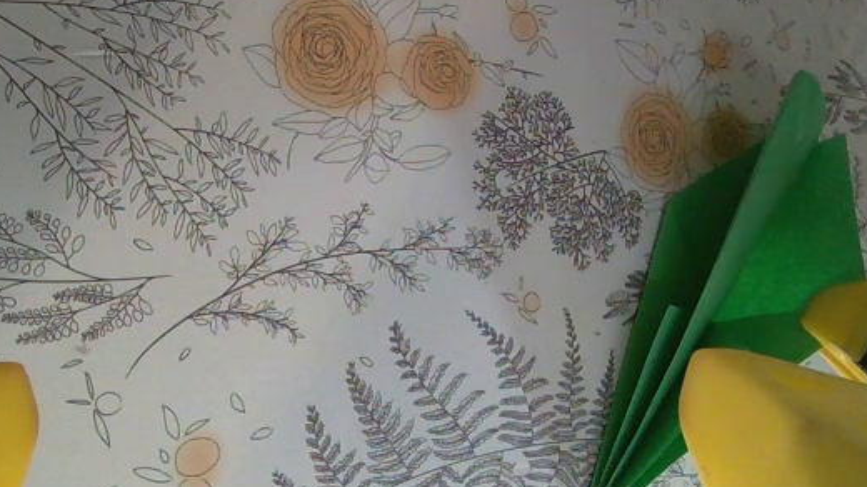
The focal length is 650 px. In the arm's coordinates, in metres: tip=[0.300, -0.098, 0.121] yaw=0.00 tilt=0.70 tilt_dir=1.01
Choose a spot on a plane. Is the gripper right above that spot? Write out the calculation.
Plane: at (747, 284)
Where the gripper would land: (204, 312)
Offset right in the picture: about 0.218 m
Offset up in the picture: about 0.000 m
Picture right, in the arm's axes = (cos(yaw), sin(yaw)) = (cos(0.00), sin(0.00)) = (1.000, 0.000)
Picture up, in the arm's axes = (-sin(yaw), cos(yaw)) = (0.000, 1.000)
Move = offset right * picture right + offset up * picture up = 0.218 * (1.000, 0.000) + 0.000 * (0.000, 1.000) = (0.218, 0.000) m
New position = tip + move = (0.300, -0.098) + (0.218, 0.000) = (0.518, -0.098) m
Distance to move = sqrt(0.218^2 + 0.000^2) = 0.218 m
Lined up (within 0.02 m)? 0.218 >= 0.02, so no
